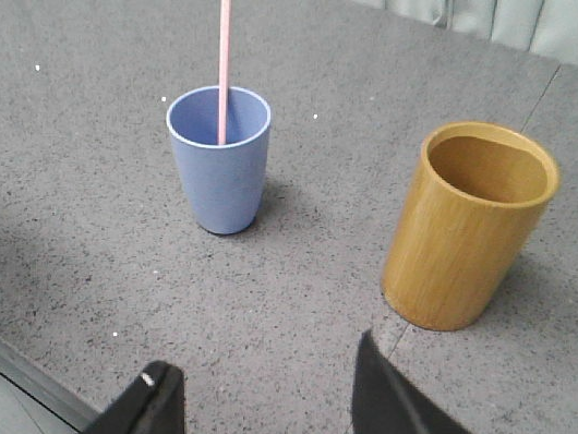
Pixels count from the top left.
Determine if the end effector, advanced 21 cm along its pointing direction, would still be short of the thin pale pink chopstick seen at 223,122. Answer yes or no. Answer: Yes
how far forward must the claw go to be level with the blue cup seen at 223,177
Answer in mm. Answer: 294 mm
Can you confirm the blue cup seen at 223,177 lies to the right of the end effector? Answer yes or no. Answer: No
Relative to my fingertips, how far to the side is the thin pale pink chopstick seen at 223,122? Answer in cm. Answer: Left: 3.1 cm
